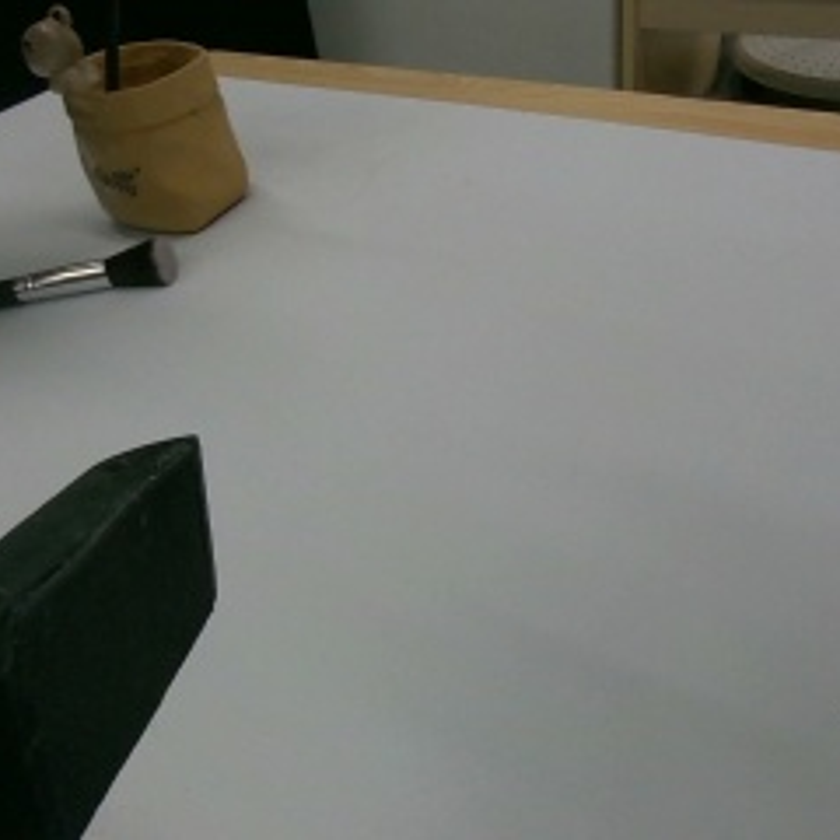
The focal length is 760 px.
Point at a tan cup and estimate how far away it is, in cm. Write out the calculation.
Pixel: (152, 131)
Edges: (82, 163), (225, 116)
Span in the image = √((225 − 82)² + (163 − 116)²) = 151 px
Physical span ≈ 7.6 cm
Distance = focal length × physical span / span in the image = 760 × 7.6 / 151 = 38.3 cm
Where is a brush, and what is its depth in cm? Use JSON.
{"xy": [141, 267], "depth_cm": 36.0}
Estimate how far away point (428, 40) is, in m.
1.617
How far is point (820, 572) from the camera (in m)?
0.214
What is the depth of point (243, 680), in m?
0.210
